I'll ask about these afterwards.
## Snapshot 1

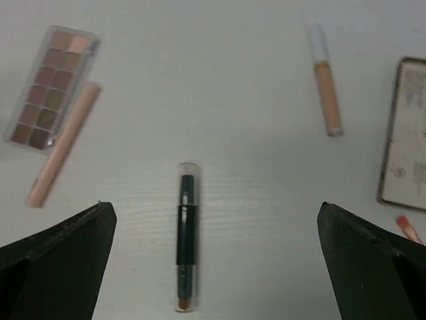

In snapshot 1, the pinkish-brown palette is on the left.
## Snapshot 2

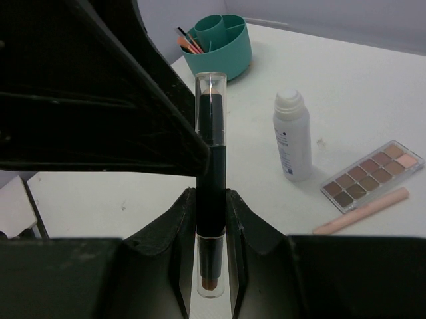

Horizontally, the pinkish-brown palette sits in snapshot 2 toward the right.
